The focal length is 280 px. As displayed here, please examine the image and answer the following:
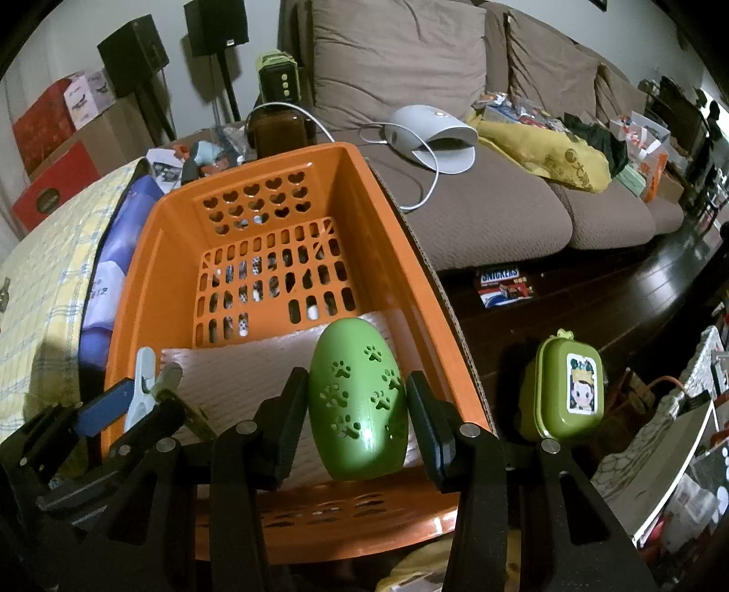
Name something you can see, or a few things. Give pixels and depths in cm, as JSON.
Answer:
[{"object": "green lidded box", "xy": [565, 390], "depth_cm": 45.3}, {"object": "green egg-shaped case", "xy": [359, 400], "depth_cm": 10.3}, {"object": "clip", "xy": [146, 378], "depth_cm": 13.4}, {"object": "brown sofa", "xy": [501, 204], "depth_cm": 47.5}]

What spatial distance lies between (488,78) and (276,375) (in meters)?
1.013

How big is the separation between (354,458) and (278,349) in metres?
0.131

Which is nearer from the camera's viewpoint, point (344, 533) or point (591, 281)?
point (344, 533)

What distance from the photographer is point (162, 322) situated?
0.210 meters

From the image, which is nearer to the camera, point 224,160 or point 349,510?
point 349,510

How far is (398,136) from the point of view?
507mm

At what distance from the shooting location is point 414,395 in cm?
10.0

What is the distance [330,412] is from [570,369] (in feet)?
2.032

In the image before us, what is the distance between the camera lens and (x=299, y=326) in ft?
0.785

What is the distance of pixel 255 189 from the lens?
0.911 ft

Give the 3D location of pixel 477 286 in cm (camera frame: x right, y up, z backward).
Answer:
(37.7, 4.9, -82.5)

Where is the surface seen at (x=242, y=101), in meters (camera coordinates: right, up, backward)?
(-0.432, 0.754, -0.788)

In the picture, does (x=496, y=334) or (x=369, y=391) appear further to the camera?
(x=496, y=334)

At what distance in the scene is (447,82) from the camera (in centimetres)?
57.0

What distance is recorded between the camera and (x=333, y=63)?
0.514 m

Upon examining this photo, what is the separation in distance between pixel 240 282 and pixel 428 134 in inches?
16.53

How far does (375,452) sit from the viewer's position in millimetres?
95
